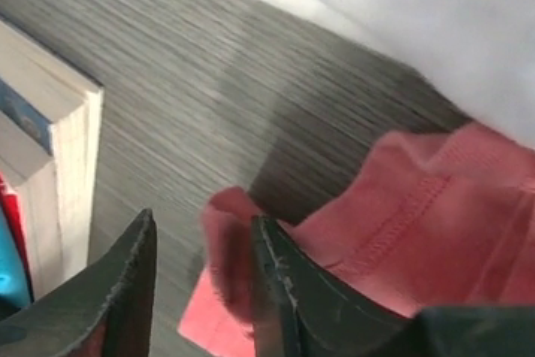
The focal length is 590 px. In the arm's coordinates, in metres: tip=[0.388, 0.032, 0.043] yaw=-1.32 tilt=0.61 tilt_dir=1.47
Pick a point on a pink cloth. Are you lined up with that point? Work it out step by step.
Pink cloth: pixel (459, 218)
Where the gripper would land, going straight down: (225, 205)
Error right in the image: about 0.054 m
Error up in the image: about 0.011 m (as if seen from straight overhead; perspective puts the point's pixel below the landing spot)
Image right, in the arm's axes = (cos(yaw), sin(yaw)) = (cos(-1.32), sin(-1.32)) = (0.248, -0.969)
Image up, in the arm's axes = (-sin(yaw), cos(yaw)) = (0.969, 0.248)
Move = error right * image right + error up * image up = 0.054 * (0.248, -0.969) + 0.011 * (0.969, 0.248) = (0.024, -0.050) m
Target = tip + move = (0.388, 0.032) + (0.024, -0.050) = (0.412, -0.018) m
Length of the move = sqrt(0.024^2 + (-0.050)^2) = 0.055 m
Lined up (within 0.02 m)? 0.055 >= 0.02, so no
